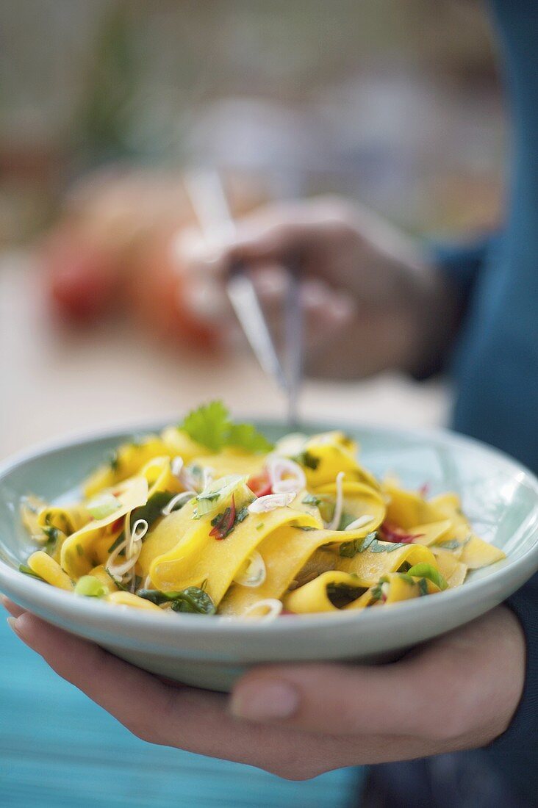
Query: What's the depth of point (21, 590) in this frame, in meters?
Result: The depth is 0.376 m.
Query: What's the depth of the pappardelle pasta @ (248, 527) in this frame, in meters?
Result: The depth is 0.411 m.
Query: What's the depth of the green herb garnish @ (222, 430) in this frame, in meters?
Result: The depth is 0.504 m.
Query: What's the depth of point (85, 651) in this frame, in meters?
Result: The depth is 0.394 m.
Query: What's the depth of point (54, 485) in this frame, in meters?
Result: The depth is 0.494 m.
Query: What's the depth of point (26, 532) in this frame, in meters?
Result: The depth is 0.445 m.
